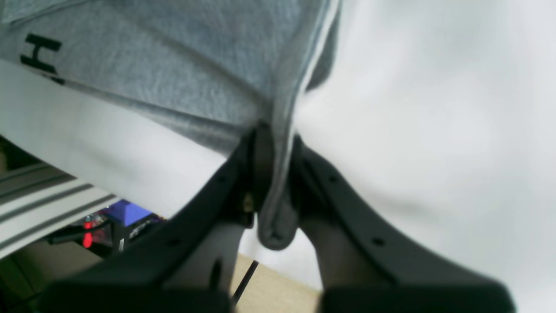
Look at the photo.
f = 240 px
1. Estimate the camera's range to the spot at (476, 222). No need to be exact. Tell me briefly.
Approximately 0.12 m.
2. Q: distance between the spot at (374, 102) and the spot at (476, 222)? No need to be exact. Tell me briefly.
0.08 m
3. What distance is there between the spot at (103, 63) and the spot at (86, 161)? No need to be exact. Tell me briefly.
approx 0.09 m
4. From where this photo was taken, how far away is the spot at (374, 102)? No need to be exact. Tell me briefly.
It's 0.12 m away.
5. How far away from the viewer does the spot at (103, 63) sit? No need to be exact. Tell me briefly.
Approximately 0.14 m.
